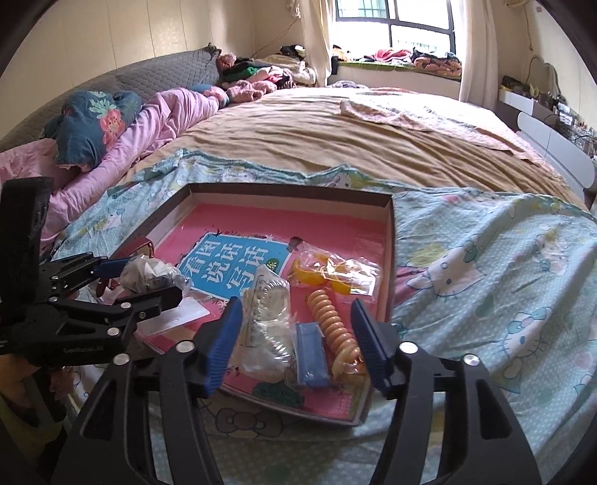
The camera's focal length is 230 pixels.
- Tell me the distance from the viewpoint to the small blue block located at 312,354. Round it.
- 13 centimetres.
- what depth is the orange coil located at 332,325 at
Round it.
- 16 centimetres.
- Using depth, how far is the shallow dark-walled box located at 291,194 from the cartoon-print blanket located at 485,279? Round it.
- 24 centimetres.
